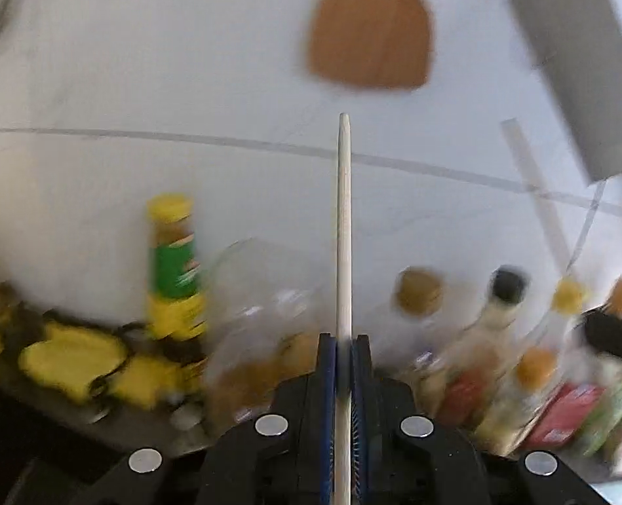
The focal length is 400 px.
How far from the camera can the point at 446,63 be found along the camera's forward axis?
11.08 inches

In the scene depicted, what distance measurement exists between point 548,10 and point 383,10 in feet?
0.44

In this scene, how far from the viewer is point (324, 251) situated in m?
0.39

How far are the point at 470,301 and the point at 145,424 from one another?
0.40 metres

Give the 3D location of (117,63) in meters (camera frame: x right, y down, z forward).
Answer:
(-0.189, -0.180, 0.326)

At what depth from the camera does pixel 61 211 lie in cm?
42.5

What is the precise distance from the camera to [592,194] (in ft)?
1.00

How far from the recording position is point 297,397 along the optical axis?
91mm

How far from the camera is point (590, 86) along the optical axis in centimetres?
25.3

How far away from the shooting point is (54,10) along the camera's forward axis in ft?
1.00

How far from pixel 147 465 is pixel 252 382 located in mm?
279

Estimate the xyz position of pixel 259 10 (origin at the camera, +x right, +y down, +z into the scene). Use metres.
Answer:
(-0.045, -0.197, 0.286)

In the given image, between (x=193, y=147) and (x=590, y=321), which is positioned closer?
(x=590, y=321)

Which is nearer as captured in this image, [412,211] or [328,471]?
[328,471]

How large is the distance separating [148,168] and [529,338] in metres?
0.41

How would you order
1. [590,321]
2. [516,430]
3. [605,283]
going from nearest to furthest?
[590,321], [516,430], [605,283]

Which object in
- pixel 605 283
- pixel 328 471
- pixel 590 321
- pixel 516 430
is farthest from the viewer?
pixel 605 283

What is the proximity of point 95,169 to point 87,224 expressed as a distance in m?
0.07

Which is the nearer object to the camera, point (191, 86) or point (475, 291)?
point (191, 86)

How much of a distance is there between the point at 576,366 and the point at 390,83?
0.33 m

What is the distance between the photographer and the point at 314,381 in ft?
0.32

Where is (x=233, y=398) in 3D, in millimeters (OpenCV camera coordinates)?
(-67, 124, 324)

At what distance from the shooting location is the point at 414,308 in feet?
0.91
